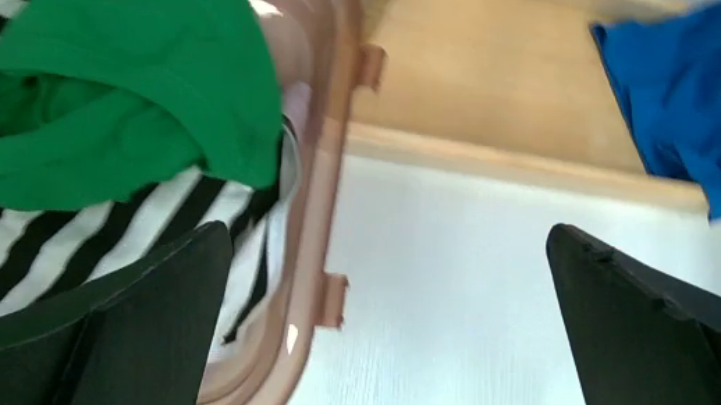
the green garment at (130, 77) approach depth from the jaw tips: 175 millimetres.
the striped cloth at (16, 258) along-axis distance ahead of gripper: 101 millimetres.
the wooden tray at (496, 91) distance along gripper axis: 349 millimetres.
